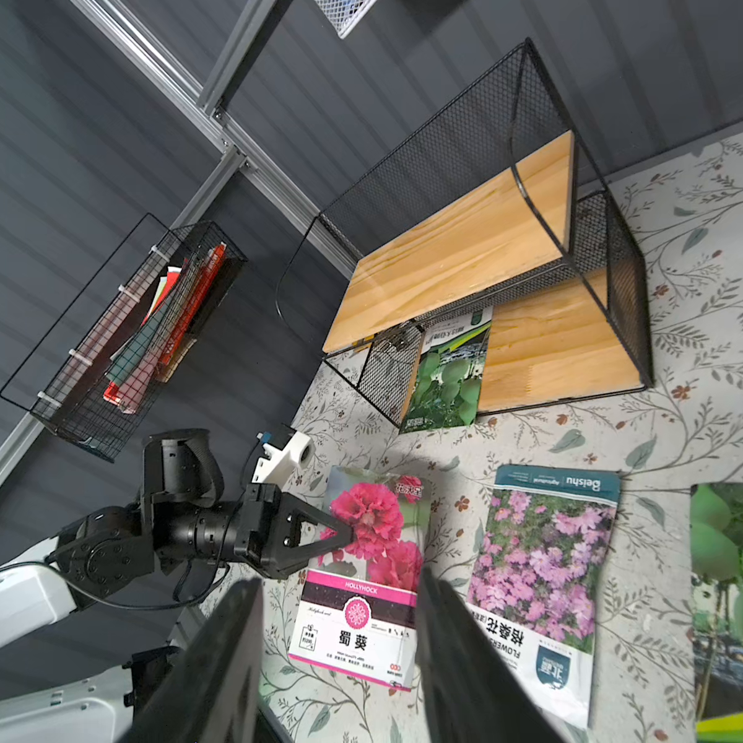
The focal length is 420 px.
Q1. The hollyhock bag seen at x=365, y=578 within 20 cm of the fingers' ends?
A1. no

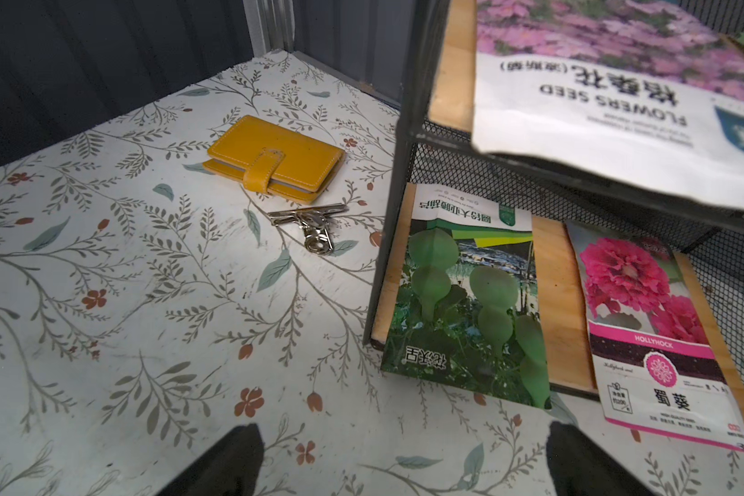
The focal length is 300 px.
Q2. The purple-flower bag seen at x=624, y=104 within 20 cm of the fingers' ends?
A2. yes

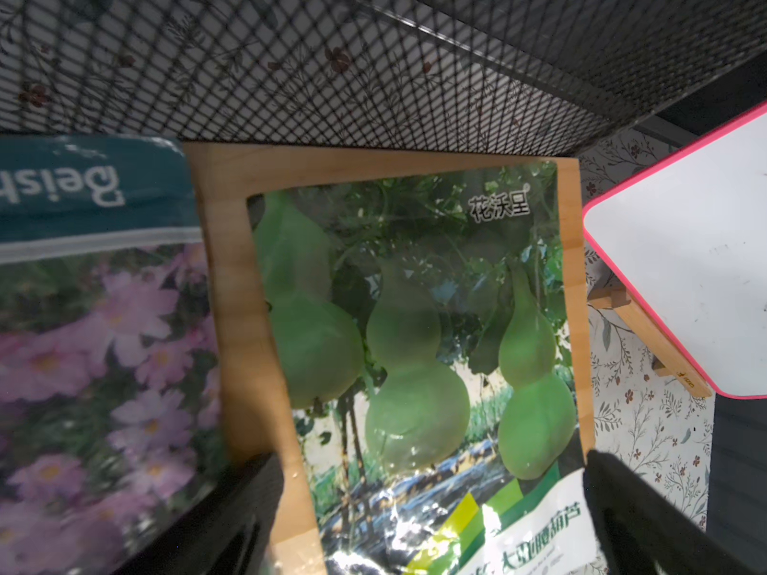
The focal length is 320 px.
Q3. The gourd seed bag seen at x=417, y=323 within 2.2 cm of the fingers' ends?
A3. no

